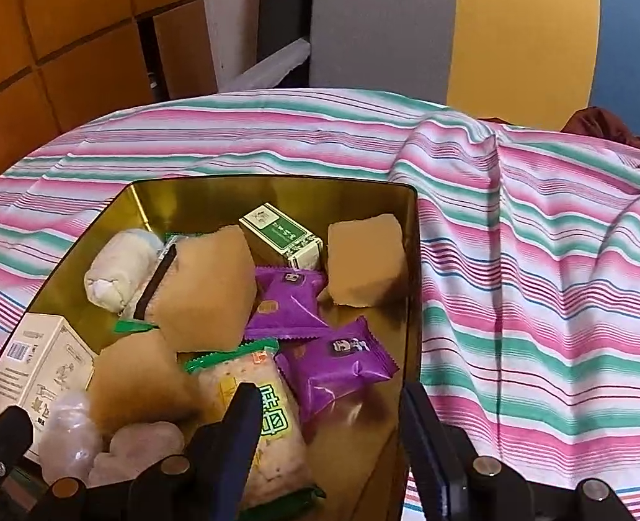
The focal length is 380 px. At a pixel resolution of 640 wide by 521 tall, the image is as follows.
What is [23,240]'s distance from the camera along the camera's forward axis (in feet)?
1.212

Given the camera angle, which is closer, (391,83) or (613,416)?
(613,416)

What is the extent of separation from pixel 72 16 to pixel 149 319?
0.919 meters

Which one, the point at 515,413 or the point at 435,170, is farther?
the point at 435,170

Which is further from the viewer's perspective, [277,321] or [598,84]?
[598,84]

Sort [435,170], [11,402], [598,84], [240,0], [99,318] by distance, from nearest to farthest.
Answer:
1. [11,402]
2. [99,318]
3. [435,170]
4. [598,84]
5. [240,0]

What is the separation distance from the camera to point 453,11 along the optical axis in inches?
29.91

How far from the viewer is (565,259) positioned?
0.990 feet

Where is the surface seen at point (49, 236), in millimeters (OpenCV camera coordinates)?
(-317, -35, 367)

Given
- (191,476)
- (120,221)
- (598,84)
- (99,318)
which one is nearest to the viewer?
(191,476)

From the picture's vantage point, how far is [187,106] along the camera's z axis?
1.821ft

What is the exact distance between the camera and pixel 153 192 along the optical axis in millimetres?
346

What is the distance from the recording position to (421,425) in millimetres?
94

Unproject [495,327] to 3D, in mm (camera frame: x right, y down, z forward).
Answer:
(124, 46, 246)

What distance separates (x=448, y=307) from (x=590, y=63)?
89.9 centimetres

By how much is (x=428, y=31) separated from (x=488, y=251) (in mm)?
775

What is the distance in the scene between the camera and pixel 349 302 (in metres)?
0.260

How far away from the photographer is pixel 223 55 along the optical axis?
4.288 feet

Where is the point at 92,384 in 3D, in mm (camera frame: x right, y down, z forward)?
(-145, 75, 201)

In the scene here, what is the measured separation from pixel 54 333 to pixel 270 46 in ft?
3.562

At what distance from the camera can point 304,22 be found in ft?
3.166

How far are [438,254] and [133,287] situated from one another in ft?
0.796

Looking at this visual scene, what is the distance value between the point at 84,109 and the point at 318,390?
990mm
